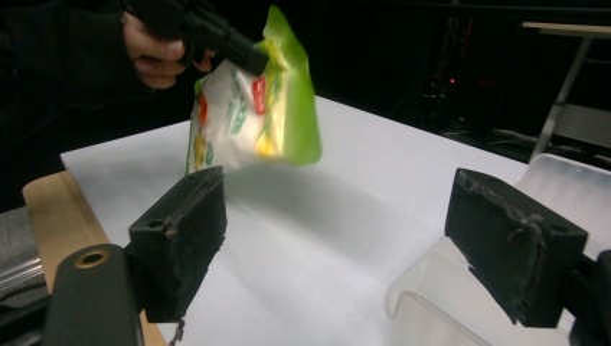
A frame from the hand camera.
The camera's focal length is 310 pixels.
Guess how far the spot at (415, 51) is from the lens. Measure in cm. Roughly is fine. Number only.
164

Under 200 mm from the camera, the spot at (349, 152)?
No

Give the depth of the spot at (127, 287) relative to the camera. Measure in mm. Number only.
54

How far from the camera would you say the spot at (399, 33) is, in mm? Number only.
1630

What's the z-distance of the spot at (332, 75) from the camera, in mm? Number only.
1713

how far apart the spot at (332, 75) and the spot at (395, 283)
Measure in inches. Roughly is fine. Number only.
64

